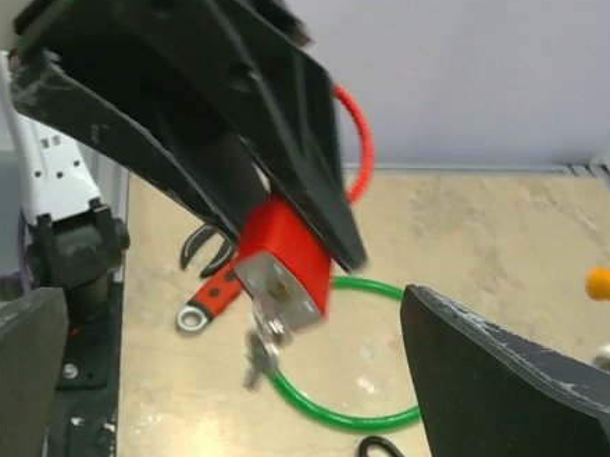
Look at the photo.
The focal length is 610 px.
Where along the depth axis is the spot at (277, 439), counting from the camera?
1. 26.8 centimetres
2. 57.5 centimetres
2
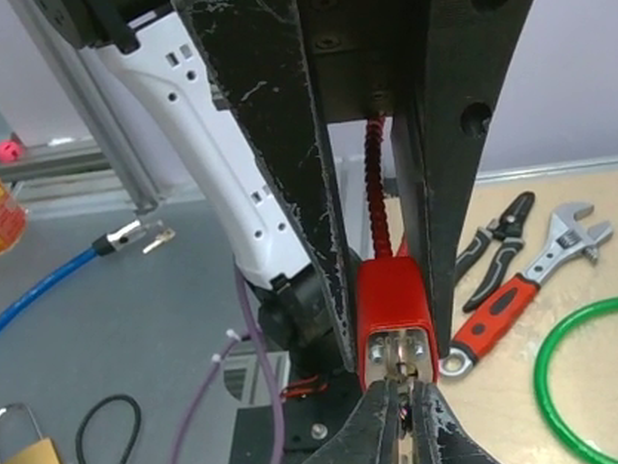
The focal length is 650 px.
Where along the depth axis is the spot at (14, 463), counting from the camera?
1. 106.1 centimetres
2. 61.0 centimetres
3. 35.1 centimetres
2
